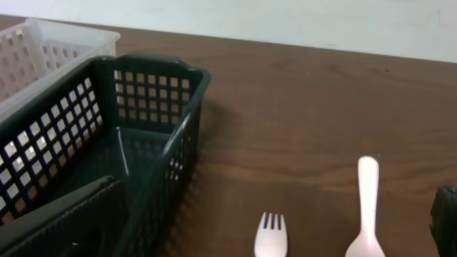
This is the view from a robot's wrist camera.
**With the camera turning rightward, would whatever is at the centre of the current view leave the shot earlier or later than the white basket located at (17,59)?**
Later.

**To slide the black basket located at (109,124) away from the centre of the photo, which side of it should you push on, right or left?**
Right.

**Would taping a card over the right half of the image leave the white spoon located at (358,253) mostly uncovered?**
No.

**Should a centred tool travel away from or towards the right side of the frame to grab the white basket located at (17,59)?**
Away from.

